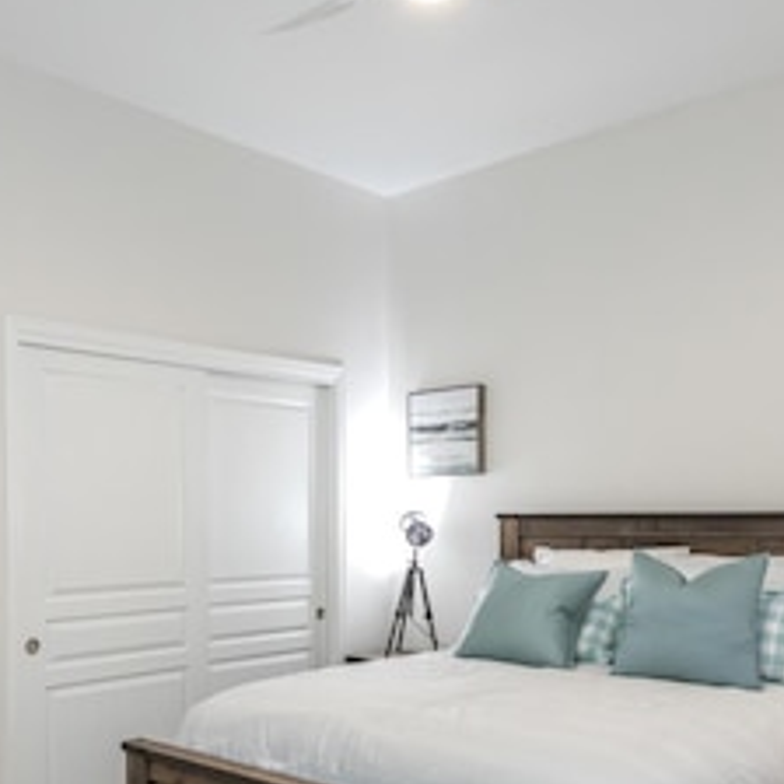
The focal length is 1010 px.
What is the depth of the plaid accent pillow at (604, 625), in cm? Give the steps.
Edges: (610, 573), (591, 664)
Physical span ≈ 31.7 cm
Span in pixels = sqrt((610 - 591)^2 + (664 - 573)^2) = 93 px
Depth = focal length * physical span / span in pixels = 1010 * 31.7 / 93 = 344.3 cm
